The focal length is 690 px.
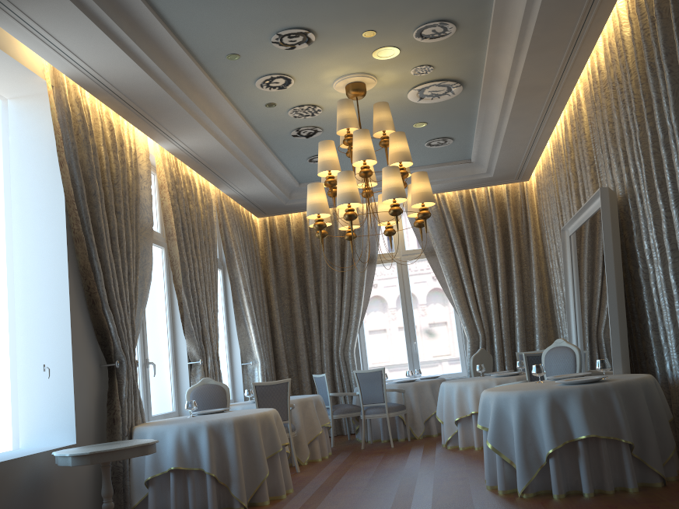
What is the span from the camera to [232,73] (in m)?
7.24

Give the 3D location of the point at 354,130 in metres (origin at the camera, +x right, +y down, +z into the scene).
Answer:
(0.15, -1.29, 7.19)

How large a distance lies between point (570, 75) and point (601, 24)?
1176 millimetres

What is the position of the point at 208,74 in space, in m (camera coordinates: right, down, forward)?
(-1.36, -1.87, 7.22)

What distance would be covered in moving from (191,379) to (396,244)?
206 inches

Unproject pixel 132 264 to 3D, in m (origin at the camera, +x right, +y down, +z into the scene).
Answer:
(-2.17, 0.11, 7.26)

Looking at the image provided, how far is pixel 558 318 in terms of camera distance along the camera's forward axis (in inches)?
444

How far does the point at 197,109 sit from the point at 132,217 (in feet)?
4.52

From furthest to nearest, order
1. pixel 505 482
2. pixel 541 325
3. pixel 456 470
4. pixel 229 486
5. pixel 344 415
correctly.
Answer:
1. pixel 541 325
2. pixel 344 415
3. pixel 456 470
4. pixel 229 486
5. pixel 505 482

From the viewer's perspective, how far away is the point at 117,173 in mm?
7250

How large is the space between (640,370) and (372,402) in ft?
13.0

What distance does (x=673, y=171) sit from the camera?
5535 mm

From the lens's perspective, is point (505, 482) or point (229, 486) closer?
point (505, 482)

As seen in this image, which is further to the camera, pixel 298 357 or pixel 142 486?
pixel 298 357

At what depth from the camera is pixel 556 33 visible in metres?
6.49

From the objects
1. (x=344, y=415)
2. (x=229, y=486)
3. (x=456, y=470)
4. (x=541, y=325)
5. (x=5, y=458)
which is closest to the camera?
(x=5, y=458)

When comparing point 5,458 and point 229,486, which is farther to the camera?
point 229,486

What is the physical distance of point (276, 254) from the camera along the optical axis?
12845mm

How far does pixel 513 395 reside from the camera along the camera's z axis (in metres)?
5.66

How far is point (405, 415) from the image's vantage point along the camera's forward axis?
10058 mm

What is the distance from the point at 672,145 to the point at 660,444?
239 cm

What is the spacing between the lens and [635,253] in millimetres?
6609

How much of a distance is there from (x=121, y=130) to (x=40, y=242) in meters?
1.77
